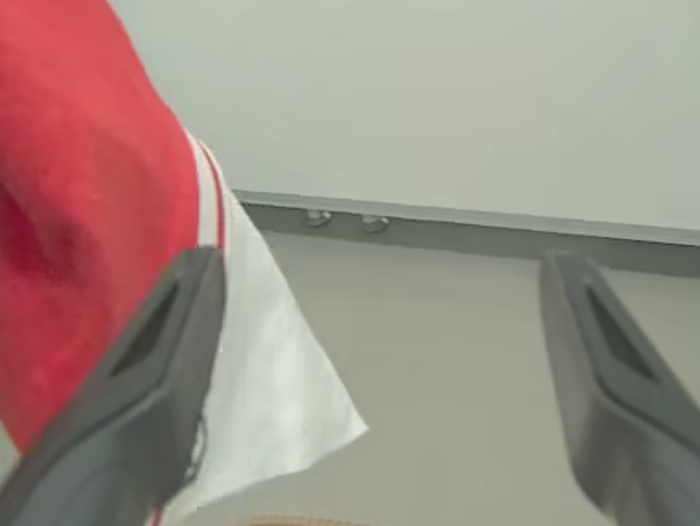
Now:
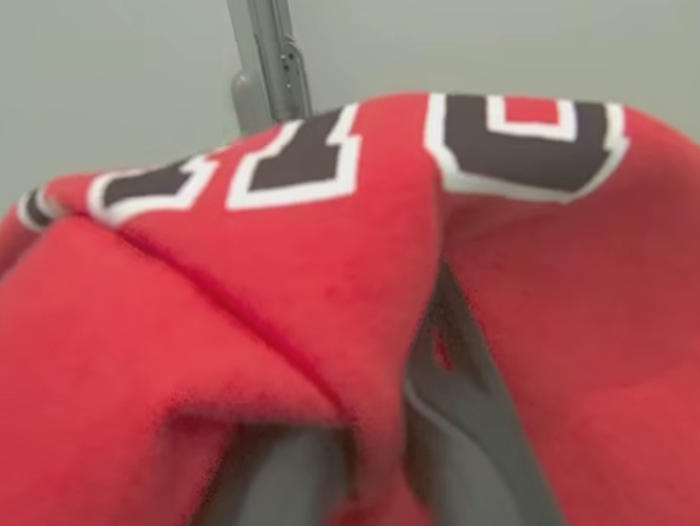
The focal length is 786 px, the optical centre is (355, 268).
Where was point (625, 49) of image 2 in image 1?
[366, 41]
